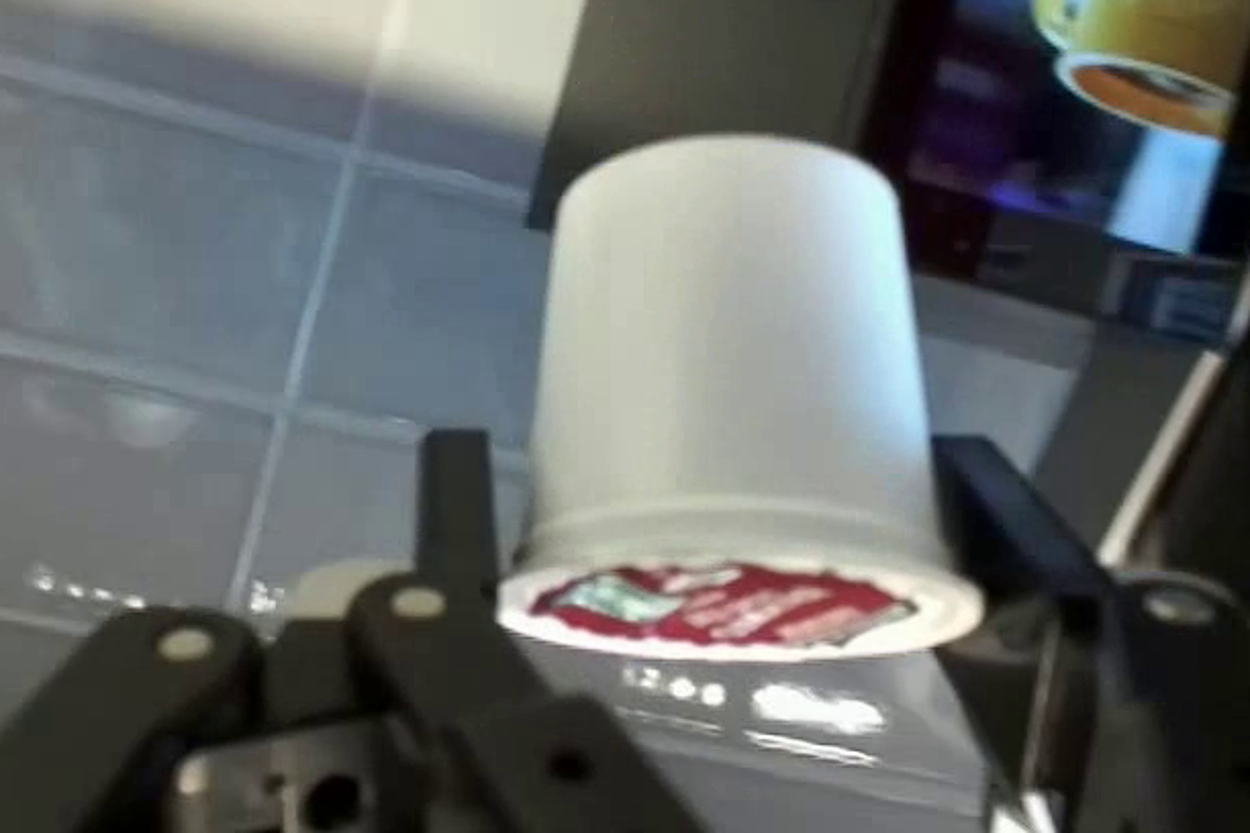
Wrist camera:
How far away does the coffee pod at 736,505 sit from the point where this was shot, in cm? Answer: 14.6 cm or so.
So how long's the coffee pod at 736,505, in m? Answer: I make the coffee pod at 736,505 about 0.059 m.
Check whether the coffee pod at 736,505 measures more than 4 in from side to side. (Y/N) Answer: N
